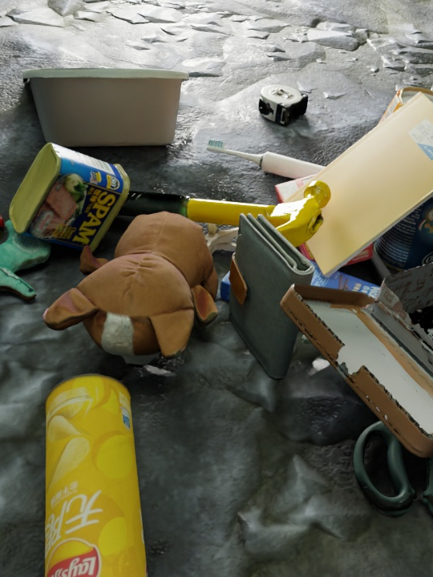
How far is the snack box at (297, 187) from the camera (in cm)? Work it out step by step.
Endpoints: (280, 183), (351, 264)
Real size ≈ 12.8 cm
Apparent size = √((351 - 280)² + (264 - 183)²) = 108 px
Focal length ≈ 740 px
Depth = focal length × real size / apparent size = 740 × 12.8 / 108 = 87.7 cm
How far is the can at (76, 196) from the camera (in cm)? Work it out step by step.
Endpoints: (21, 182), (119, 213)
Real size ≈ 10.7 cm
Apparent size = √((119 - 21)² + (213 - 182)²) = 103 px
Depth = focal length × real size / apparent size = 740 × 10.7 / 103 = 76.9 cm
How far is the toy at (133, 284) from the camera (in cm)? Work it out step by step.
Endpoints: (44, 311), (217, 311)
Real size ≈ 16.2 cm
Apparent size = 217 - 44 = 173 px
Depth = focal length × real size / apparent size = 740 × 16.2 / 173 = 69.3 cm
